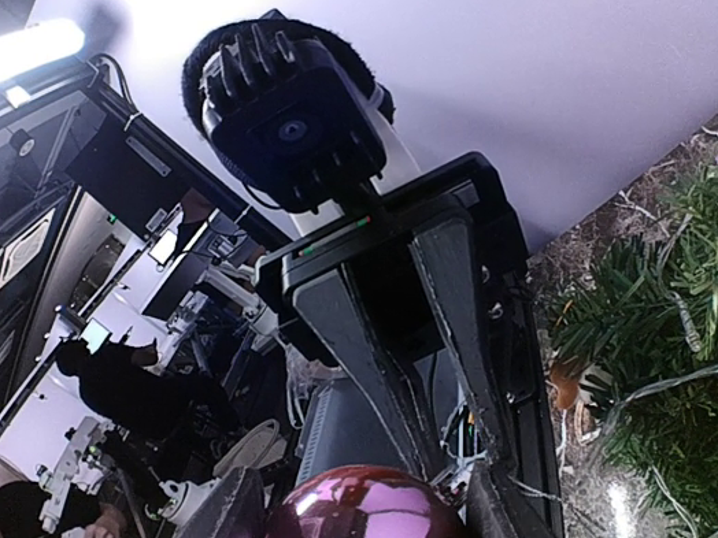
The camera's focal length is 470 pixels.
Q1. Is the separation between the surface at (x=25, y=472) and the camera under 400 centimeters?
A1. Yes.

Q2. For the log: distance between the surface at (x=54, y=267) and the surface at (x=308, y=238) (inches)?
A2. 228.3

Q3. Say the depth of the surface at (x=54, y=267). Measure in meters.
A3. 4.747

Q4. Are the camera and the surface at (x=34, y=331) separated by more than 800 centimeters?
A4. No.

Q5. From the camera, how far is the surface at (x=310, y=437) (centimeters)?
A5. 86.0

